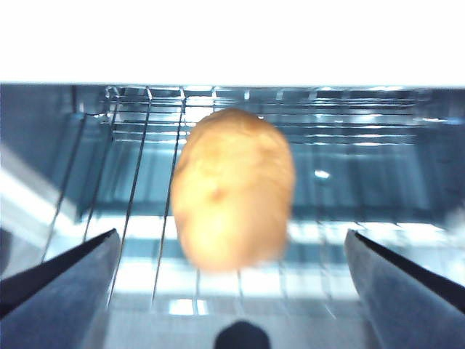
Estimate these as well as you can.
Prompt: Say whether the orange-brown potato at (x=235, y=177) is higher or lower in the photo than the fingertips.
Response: Higher.

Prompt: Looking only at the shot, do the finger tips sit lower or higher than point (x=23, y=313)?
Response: Higher.

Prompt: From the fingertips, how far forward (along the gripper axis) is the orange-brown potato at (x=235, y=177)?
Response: Around 1.0 inches.

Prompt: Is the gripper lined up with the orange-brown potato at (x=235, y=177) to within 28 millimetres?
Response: Yes.

